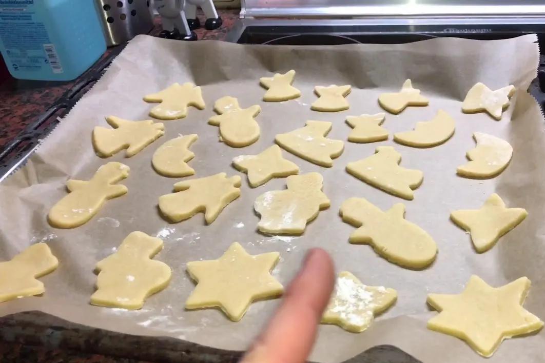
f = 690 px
The span of the star-shaped cookie at [485, 313] from edge to edge is 2.7 inches.
The star-shaped cookie at [485, 313] is at a depth of 17.3 inches.
